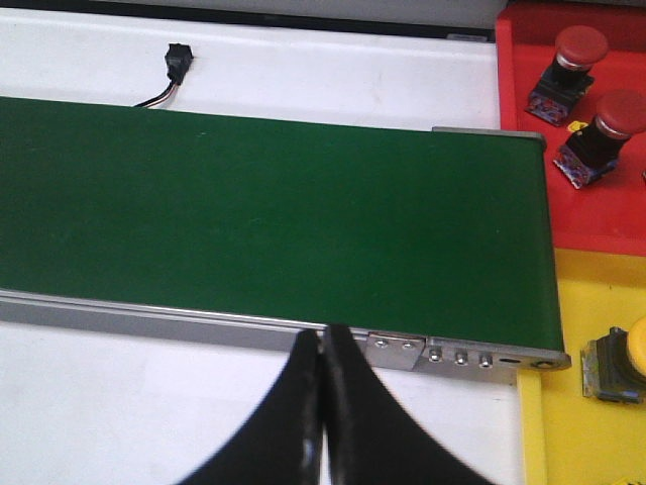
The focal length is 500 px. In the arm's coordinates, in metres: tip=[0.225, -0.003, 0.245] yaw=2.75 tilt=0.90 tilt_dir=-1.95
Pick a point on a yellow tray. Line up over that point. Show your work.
Yellow tray: pixel (581, 440)
Going straight down, the gripper lands at: (339, 458)
Error right in the image: about 0.155 m
Error up in the image: about 0.016 m
Image right, in the arm's axes = (cos(yaw), sin(yaw)) = (cos(2.75), sin(2.75)) = (-0.924, 0.382)
Image up, in the arm's axes = (-sin(yaw), cos(yaw)) = (-0.382, -0.924)
Move = error right * image right + error up * image up = 0.155 * (-0.924, 0.382) + 0.016 * (-0.382, -0.924) = (-0.149, 0.044) m
Goal = tip + move = (0.225, -0.003) + (-0.149, 0.044) = (0.076, 0.041) m
Distance to move = sqrt((-0.149)^2 + 0.044^2) = 0.155 m
Lined up before moving (within 0.02 m)? 0.155 >= 0.02, so no
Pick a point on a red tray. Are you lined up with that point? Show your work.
Red tray: pixel (602, 216)
Going straight down, the gripper lands at: (339, 458)
Error right in the image: about 0.211 m
Error up in the image: about 0.178 m
Image right, in the arm's axes = (cos(yaw), sin(yaw)) = (cos(2.75), sin(2.75)) = (-0.924, 0.382)
Image up, in the arm's axes = (-sin(yaw), cos(yaw)) = (-0.382, -0.924)
Move = error right * image right + error up * image up = 0.211 * (-0.924, 0.382) + 0.178 * (-0.382, -0.924) = (-0.263, -0.084) m
Goal = tip + move = (0.225, -0.003) + (-0.263, -0.084) = (-0.038, -0.087) m
Distance to move = sqrt((-0.263)^2 + (-0.084)^2) = 0.276 m
Lined up (within 0.02 m)? 0.276 >= 0.02, so no
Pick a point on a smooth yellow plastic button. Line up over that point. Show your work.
Smooth yellow plastic button: pixel (638, 332)
Going straight down, the gripper lands at: (339, 458)
Error right in the image: about 0.166 m
Error up in the image: about 0.060 m
Image right, in the arm's axes = (cos(yaw), sin(yaw)) = (cos(2.75), sin(2.75)) = (-0.924, 0.382)
Image up, in the arm's axes = (-sin(yaw), cos(yaw)) = (-0.382, -0.924)
Move = error right * image right + error up * image up = 0.166 * (-0.924, 0.382) + 0.060 * (-0.382, -0.924) = (-0.176, 0.008) m
Goal = tip + move = (0.225, -0.003) + (-0.176, 0.008) = (0.049, 0.005) m
Distance to move = sqrt((-0.176)^2 + 0.008^2) = 0.176 m
Lined up before moving (within 0.02 m)? 0.176 >= 0.02, so no
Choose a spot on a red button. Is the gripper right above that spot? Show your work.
Red button: pixel (581, 44)
Going straight down, the gripper lands at: (339, 458)
Error right in the image: about 0.192 m
Error up in the image: about 0.280 m
Image right, in the arm's axes = (cos(yaw), sin(yaw)) = (cos(2.75), sin(2.75)) = (-0.924, 0.382)
Image up, in the arm's axes = (-sin(yaw), cos(yaw)) = (-0.382, -0.924)
Move = error right * image right + error up * image up = 0.192 * (-0.924, 0.382) + 0.280 * (-0.382, -0.924) = (-0.284, -0.185) m
Goal = tip + move = (0.225, -0.003) + (-0.284, -0.185) = (-0.059, -0.188) m
Distance to move = sqrt((-0.284)^2 + (-0.185)^2) = 0.339 m
Lined up (within 0.02 m)? 0.339 >= 0.02, so no
